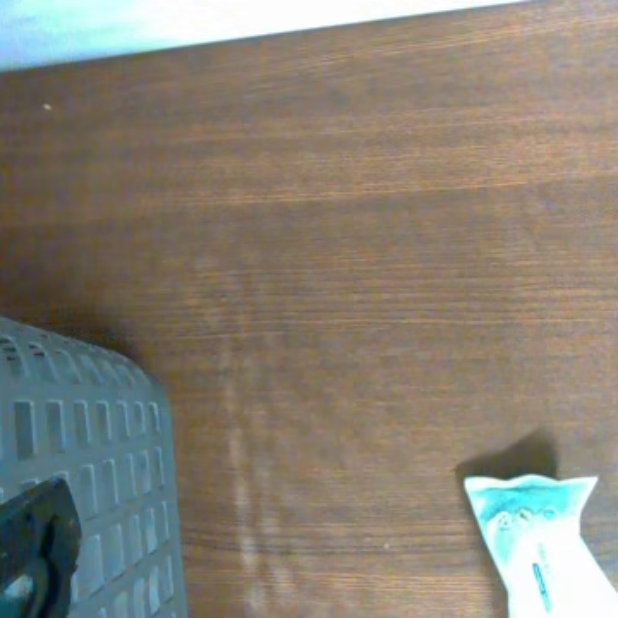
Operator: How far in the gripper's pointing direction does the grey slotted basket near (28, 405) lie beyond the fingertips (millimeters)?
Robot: 146 millimeters or so.
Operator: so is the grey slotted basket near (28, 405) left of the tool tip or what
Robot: Yes.
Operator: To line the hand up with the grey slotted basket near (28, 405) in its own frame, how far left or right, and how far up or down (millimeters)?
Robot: It's 156 millimeters left and 85 millimeters down.
